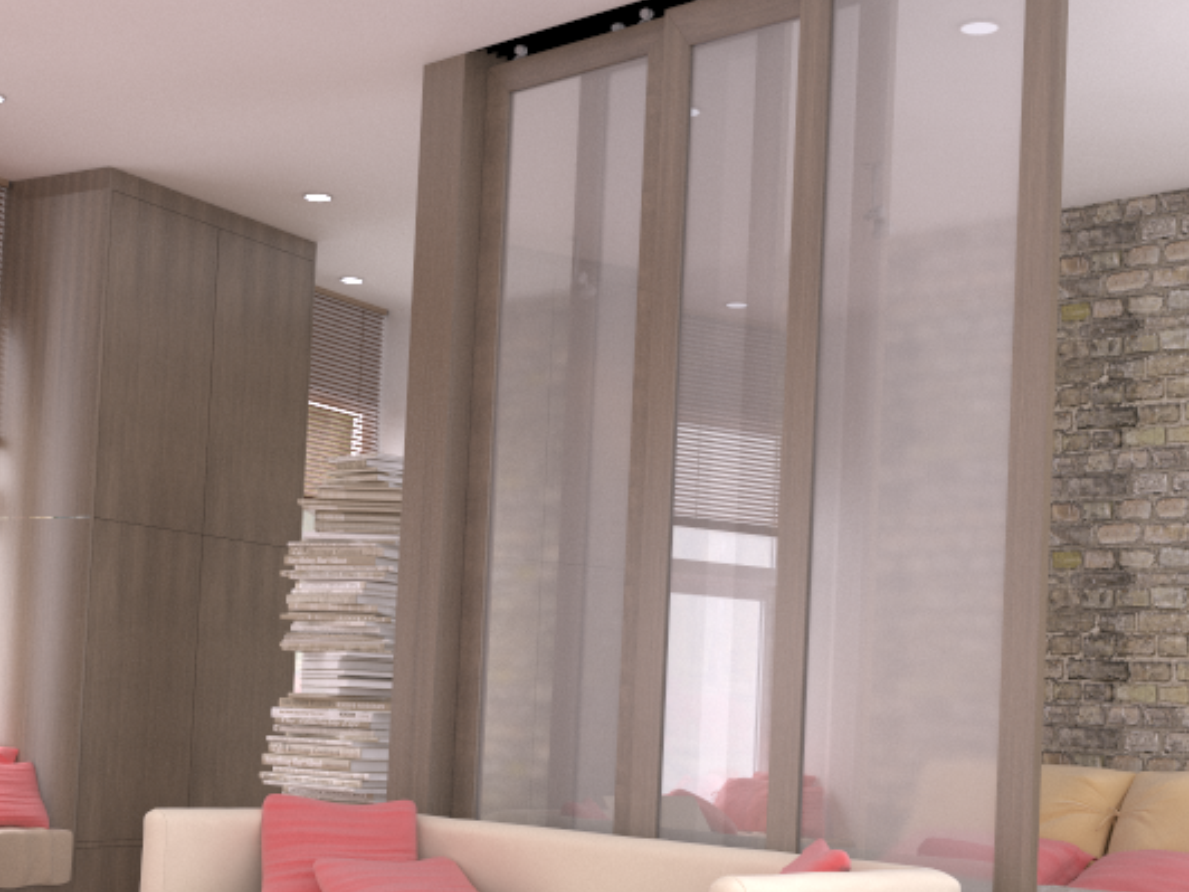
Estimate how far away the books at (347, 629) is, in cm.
781.3
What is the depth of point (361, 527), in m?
7.801
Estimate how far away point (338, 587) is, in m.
7.776
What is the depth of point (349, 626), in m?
7.779
